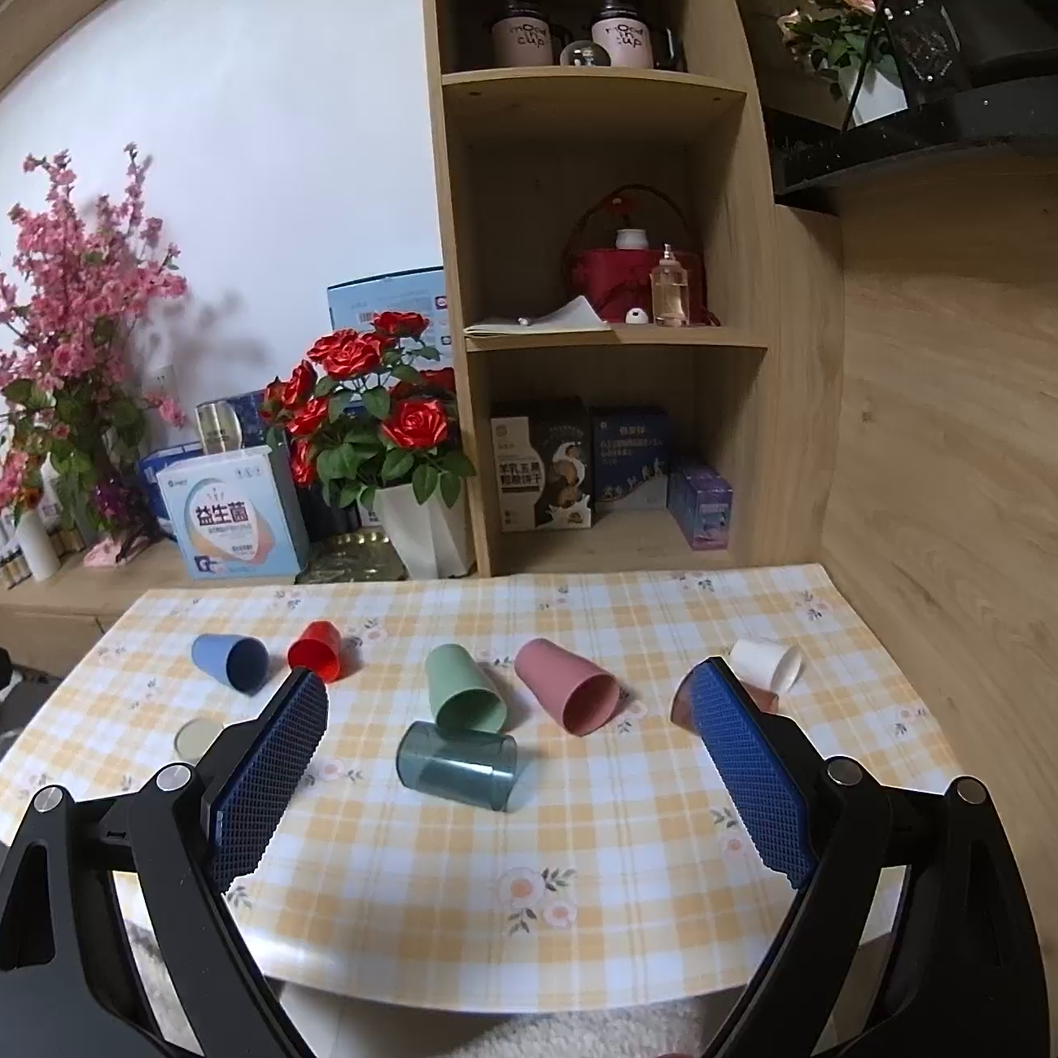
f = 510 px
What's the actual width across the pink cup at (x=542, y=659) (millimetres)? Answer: around 65 mm
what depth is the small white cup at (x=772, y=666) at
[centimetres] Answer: around 46.0 cm
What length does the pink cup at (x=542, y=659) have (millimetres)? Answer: around 120 mm
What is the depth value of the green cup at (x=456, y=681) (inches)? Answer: around 18.7 in
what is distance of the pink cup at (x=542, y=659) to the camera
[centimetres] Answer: around 51.1 cm
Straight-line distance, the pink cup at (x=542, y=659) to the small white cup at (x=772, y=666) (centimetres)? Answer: around 24.5 cm
